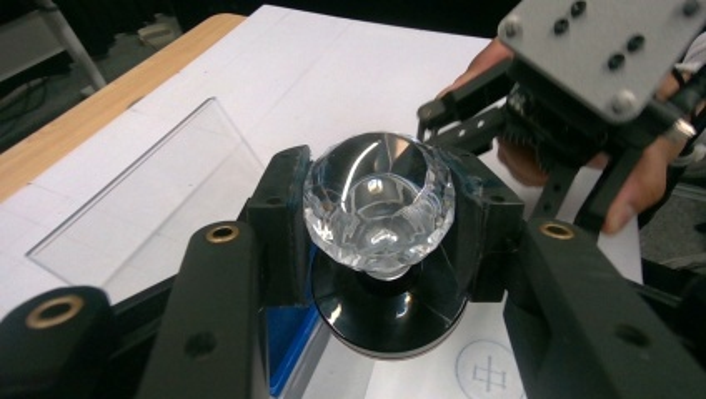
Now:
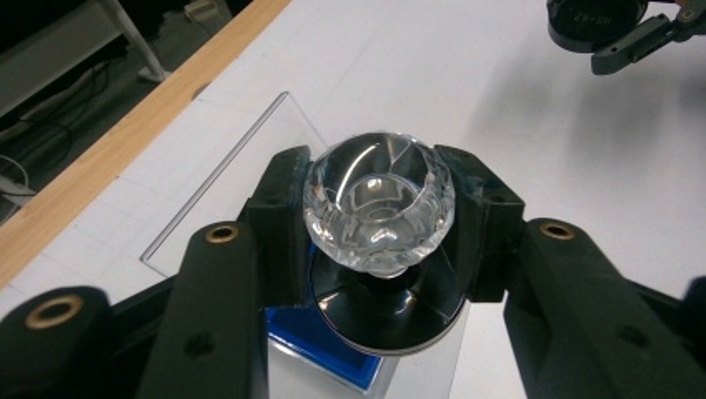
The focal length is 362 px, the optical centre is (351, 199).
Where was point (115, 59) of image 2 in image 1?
[56, 76]
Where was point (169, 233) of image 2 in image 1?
[66, 227]
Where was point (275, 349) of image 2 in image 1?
hidden
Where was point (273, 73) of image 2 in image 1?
[213, 89]
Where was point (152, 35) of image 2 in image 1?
[100, 55]
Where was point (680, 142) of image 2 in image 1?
hidden
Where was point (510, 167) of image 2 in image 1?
hidden
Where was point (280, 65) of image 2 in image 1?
[221, 82]
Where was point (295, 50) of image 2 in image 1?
[238, 69]
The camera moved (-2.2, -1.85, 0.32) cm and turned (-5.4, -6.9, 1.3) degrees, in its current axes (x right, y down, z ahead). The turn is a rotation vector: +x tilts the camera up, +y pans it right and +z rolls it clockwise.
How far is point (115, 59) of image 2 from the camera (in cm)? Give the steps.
Same point in image 1: (56, 76)
Lens distortion: small
Corrected for the turn = (56, 76) rotated by (5.4, 6.9, -1.3) degrees = (111, 55)
Disparity in x = 111 - 115 = -4 px, too small to triangulate
Depth: about 171.5 cm
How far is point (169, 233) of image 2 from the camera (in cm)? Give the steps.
Same point in image 1: (66, 227)
Lens distortion: small
Corrected for the turn = (66, 227) rotated by (5.4, 6.9, -1.3) degrees = (132, 197)
Disparity in x = 132 - 169 = -37 px
Pixels from centre = 132 - 351 = -219 px
Depth = (focal length * move right - pixels from centre * move ahead) / disparity = (362 * (-2.2) - (-219) * 0.32) / (-37) = (-796.4 - (-70.08)) / (-37) = -726.32 / (-37) = 19.6 cm
